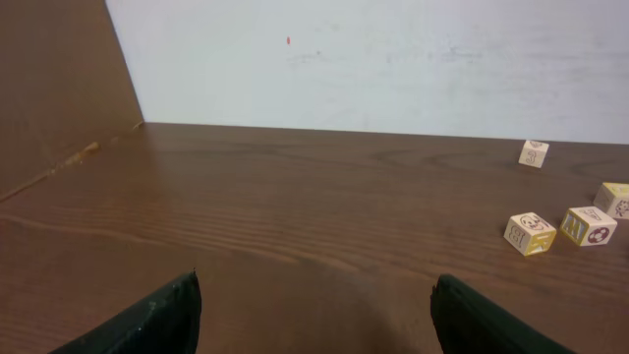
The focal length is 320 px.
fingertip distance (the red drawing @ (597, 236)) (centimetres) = 37.2
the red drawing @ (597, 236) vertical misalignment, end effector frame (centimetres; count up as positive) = -12.6
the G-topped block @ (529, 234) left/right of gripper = right
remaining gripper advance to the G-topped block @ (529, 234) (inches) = 7.3
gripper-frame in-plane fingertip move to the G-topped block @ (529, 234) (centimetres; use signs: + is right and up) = [21.0, -11.5]
